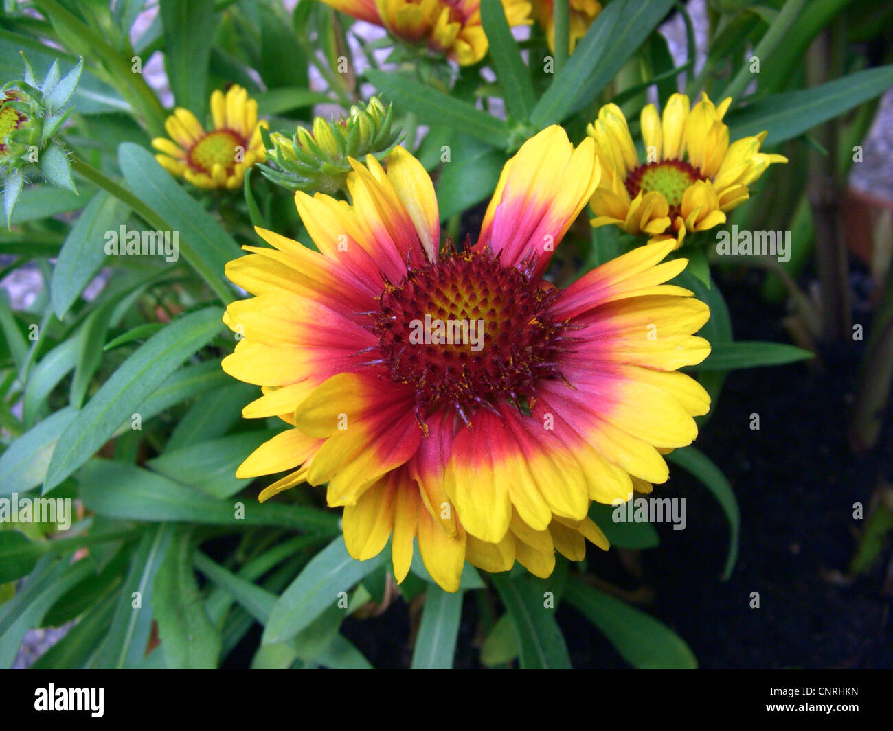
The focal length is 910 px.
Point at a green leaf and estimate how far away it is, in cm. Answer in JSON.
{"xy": [185, 502], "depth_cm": 19.3}
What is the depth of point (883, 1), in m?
0.241
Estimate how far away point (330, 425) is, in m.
0.131
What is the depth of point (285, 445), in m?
0.139
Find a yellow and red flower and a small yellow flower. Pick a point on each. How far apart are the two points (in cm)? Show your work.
Yellow and red flower: at (459, 397), depth ~ 14.9 cm
Small yellow flower: at (672, 169), depth ~ 16.8 cm
Offset across the image ~ 5.7 cm
Depth offset = 16.8 - 14.9 = 1.9 cm
Total distance = sqrt(offset across the image**2 + depth offset**2) = sqrt(5.7**2 + 1.9**2) = 6.0 cm
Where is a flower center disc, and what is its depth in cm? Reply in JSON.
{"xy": [468, 333], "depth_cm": 14.7}
